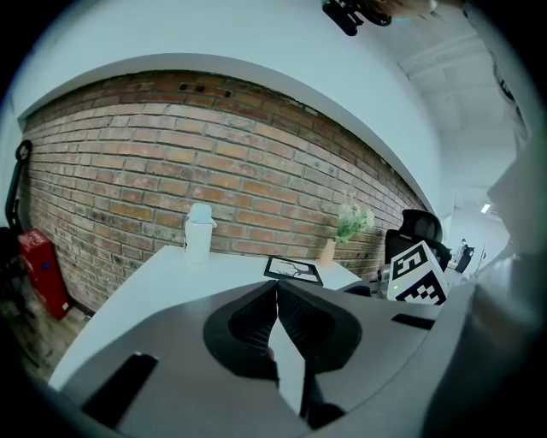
Next, the distance between the point at (252, 277) and the point at (301, 179). Report lengths in centimetres. No need to be exact.
Answer:
42 cm.
Camera-to-point at (197, 127) range? Report lengths in centimetres. No need to be exact.
Answer:
37 cm.
Estimate the distance between the camera and the point at (197, 196). Report lengths in centimetres. No need to be exact.
Answer:
42 cm.
